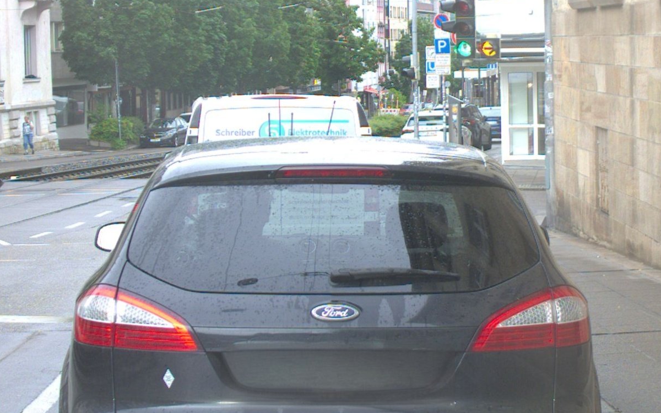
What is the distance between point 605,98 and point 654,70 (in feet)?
9.95

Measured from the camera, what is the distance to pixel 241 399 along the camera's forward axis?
556 cm

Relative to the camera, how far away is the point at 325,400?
5566mm

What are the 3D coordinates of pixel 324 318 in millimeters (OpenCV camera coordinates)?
(-16, 327, 5547)

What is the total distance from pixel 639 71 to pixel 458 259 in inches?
546

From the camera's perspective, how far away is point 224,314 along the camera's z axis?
553 cm

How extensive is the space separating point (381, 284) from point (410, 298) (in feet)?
0.33

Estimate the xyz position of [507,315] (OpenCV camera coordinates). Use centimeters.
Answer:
(53, 32, 561)

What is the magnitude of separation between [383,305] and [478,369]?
0.34m

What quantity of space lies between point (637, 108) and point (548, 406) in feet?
46.0

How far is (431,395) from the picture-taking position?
5.57 meters

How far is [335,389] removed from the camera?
5.54 m

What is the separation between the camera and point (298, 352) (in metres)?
5.54

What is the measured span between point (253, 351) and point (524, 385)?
0.84m

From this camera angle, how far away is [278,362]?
5.55 m

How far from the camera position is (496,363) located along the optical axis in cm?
556

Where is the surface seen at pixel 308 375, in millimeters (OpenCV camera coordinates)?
(-64, 491, 5525)

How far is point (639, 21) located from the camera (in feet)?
62.6
